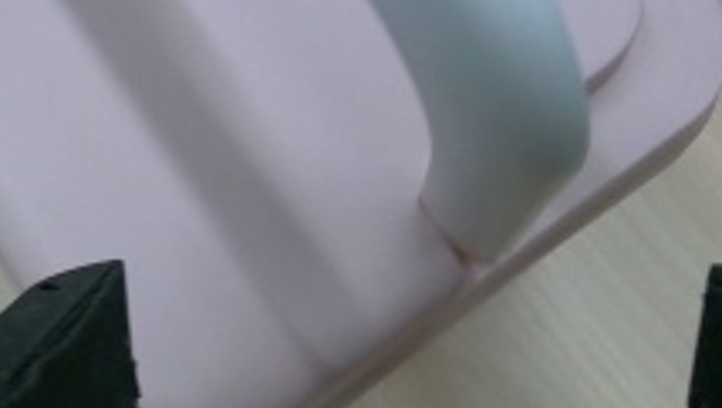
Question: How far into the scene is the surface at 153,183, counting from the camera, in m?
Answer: 0.136m

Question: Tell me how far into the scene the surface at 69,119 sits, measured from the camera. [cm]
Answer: 13.9cm

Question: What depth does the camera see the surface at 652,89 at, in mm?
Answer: 151mm

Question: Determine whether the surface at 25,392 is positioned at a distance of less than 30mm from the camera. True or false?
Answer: False

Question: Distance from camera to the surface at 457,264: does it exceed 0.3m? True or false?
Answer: False

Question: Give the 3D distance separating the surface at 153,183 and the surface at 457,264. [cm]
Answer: 5.8cm

